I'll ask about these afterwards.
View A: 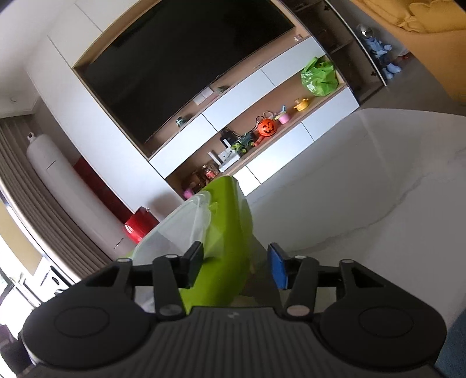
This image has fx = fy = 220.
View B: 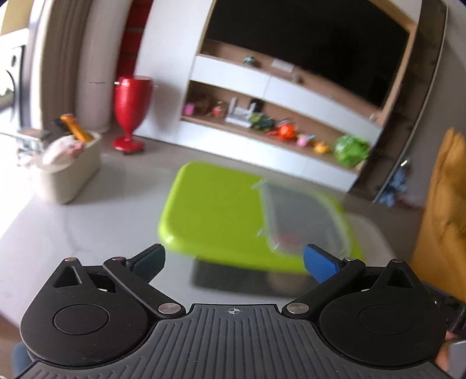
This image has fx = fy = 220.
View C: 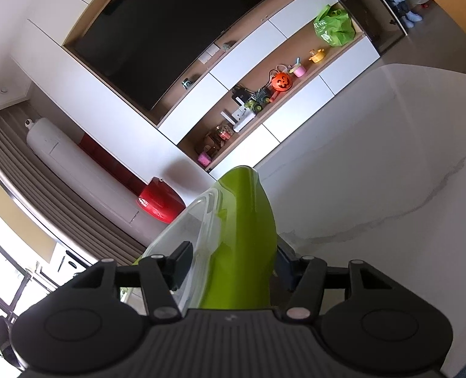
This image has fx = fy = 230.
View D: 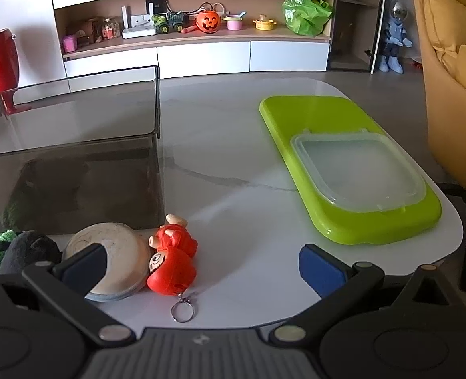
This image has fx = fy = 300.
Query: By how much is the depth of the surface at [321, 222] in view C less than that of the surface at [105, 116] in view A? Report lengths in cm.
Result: 123 cm
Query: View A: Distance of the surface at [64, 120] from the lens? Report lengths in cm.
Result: 146 cm
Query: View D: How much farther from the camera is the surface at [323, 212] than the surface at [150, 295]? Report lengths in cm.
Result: 8 cm
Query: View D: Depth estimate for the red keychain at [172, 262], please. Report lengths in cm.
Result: 28 cm
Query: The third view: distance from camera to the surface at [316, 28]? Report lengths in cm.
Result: 141 cm
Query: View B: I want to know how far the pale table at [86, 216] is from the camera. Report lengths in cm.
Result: 47 cm
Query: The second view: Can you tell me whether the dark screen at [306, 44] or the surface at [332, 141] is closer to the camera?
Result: the dark screen at [306, 44]
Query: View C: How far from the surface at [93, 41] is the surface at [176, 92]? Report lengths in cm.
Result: 97 cm
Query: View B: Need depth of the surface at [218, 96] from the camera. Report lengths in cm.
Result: 190 cm
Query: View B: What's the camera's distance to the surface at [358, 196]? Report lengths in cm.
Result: 220 cm
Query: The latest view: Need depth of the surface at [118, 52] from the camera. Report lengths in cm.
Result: 161 cm
